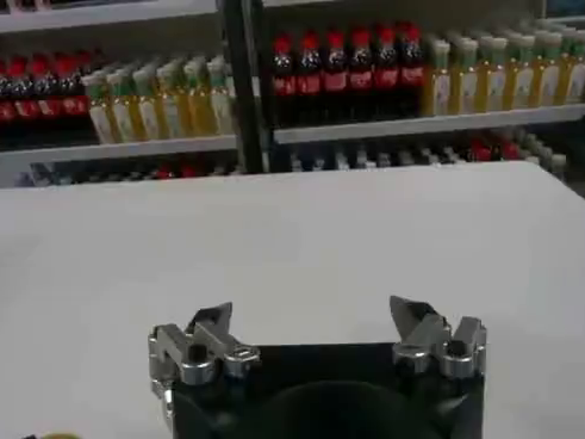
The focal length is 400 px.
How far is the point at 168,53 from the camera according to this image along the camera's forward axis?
1.37 m

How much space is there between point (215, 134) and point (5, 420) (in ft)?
3.24

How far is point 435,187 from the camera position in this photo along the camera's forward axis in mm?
572

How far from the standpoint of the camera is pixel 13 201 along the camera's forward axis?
673mm

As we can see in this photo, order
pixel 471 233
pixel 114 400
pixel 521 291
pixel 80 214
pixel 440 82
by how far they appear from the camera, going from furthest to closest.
pixel 440 82 > pixel 80 214 > pixel 471 233 > pixel 521 291 > pixel 114 400

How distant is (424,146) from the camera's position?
134.1cm

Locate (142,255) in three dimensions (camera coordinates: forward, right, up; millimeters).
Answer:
(474, -179, -43)

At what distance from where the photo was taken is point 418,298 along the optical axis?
14.15 inches

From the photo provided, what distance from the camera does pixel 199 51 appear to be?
4.486 feet

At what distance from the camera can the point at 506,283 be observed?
36.7cm

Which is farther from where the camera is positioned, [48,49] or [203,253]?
[48,49]

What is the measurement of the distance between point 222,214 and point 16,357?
0.28 metres

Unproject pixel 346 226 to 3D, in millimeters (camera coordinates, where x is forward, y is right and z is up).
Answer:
(493, 67, -8)

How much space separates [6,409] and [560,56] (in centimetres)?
134.8

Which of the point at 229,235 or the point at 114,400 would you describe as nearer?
the point at 114,400

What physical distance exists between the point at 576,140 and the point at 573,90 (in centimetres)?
16.7

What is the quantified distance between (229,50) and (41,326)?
0.80 metres

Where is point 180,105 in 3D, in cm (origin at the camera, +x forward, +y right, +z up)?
(116.0, -32.4, 32.9)

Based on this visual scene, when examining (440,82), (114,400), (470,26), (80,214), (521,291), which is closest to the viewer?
(114,400)

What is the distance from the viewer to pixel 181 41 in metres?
1.36

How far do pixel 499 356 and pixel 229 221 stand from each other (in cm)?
35.8

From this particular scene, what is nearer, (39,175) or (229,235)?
(229,235)

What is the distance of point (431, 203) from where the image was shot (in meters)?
0.53
